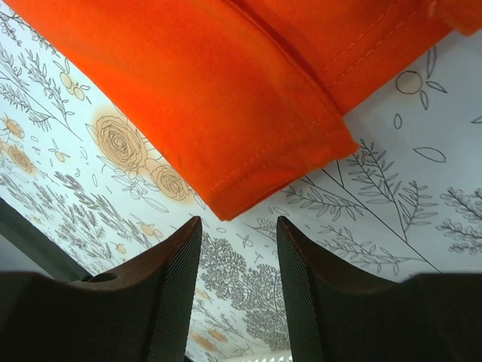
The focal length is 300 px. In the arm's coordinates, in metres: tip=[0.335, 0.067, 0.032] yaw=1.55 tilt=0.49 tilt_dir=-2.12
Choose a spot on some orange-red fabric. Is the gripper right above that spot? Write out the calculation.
Orange-red fabric: at (239, 88)
Spot straight below the gripper: (244, 213)
Offset right in the picture ≈ -0.005 m
Offset up in the picture ≈ 0.063 m
Picture right, in the arm's axes = (cos(yaw), sin(yaw)) = (cos(1.55), sin(1.55)) = (0.021, 1.000)
Picture up, in the arm's axes = (-sin(yaw), cos(yaw)) = (-1.000, 0.021)
Move = offset right × picture right + offset up × picture up = -0.005 × (0.021, 1.000) + 0.063 × (-1.000, 0.021) = (-0.063, -0.004) m
Target = tip + move = (0.335, 0.067) + (-0.063, -0.004) = (0.272, 0.063) m
Length of the move = √((-0.063)² + (-0.004)²) = 0.063 m
Lined up (within 0.02 m)? 0.063 ≥ 0.02, so no
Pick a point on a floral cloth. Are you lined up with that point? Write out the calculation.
Floral cloth: at (395, 209)
Spot straight below the gripper: (244, 213)
Offset right in the picture ≈ 0.068 m
Offset up in the picture ≈ 0.017 m
Picture right, in the arm's axes = (cos(yaw), sin(yaw)) = (cos(1.55), sin(1.55)) = (0.021, 1.000)
Picture up, in the arm's axes = (-sin(yaw), cos(yaw)) = (-1.000, 0.021)
Move = offset right × picture right + offset up × picture up = 0.068 × (0.021, 1.000) + 0.017 × (-1.000, 0.021) = (-0.016, 0.068) m
Target = tip + move = (0.335, 0.067) + (-0.016, 0.068) = (0.319, 0.135) m
Length of the move = √((-0.016)² + 0.068²) = 0.070 m
Lined up (within 0.02 m)? 0.070 ≥ 0.02, so no
